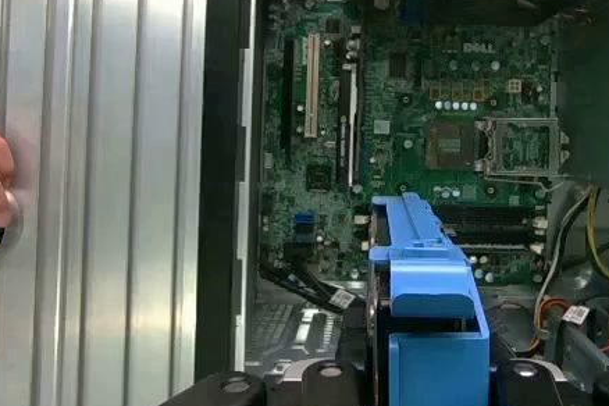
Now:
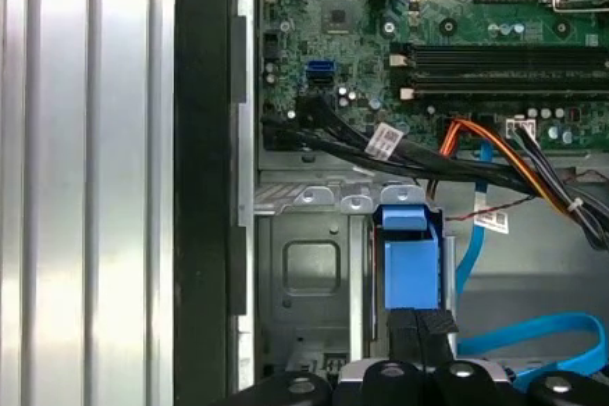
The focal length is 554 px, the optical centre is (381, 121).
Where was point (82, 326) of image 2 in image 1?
[121, 399]
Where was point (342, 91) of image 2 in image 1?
[319, 238]
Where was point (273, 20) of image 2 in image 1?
[269, 180]
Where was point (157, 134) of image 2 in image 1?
[181, 257]
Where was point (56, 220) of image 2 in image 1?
[103, 319]
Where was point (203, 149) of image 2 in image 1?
[213, 347]
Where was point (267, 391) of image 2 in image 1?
on the gripper
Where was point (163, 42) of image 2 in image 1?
[186, 188]
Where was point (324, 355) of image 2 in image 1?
out of view
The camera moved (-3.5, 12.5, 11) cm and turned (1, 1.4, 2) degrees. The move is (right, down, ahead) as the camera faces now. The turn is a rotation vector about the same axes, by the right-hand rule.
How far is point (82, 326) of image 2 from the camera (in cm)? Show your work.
Match in image 1: (121, 399)
Lens distortion: small
Without the rotation = (121, 399) rotated by (-1, -1.4, -2) degrees = (112, 424)
Shift in y = 424 - 326 = 98 px
Pixels from centre = 424 - 121 = 303 px
Depth = (focal length * move down - pixels from centre * move ahead) / shift = (554 * 12.5 - 303 * 11) / 98 = (6925 - 3333) / 98 = 3592 / 98 = 36.7 cm
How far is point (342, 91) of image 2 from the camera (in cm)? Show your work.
Match in image 1: (319, 238)
Lens distortion: small
Without the rotation = (319, 238) rotated by (-1, -1.4, -2) degrees = (309, 251)
Shift in y = 251 - 91 = 160 px
Pixels from centre = 251 - 121 = 130 px
Depth = (focal length * move down - pixels from centre * move ahead) / shift = (554 * 12.5 - 130 * 11) / 160 = (6925 - 1430) / 160 = 5495 / 160 = 34.3 cm
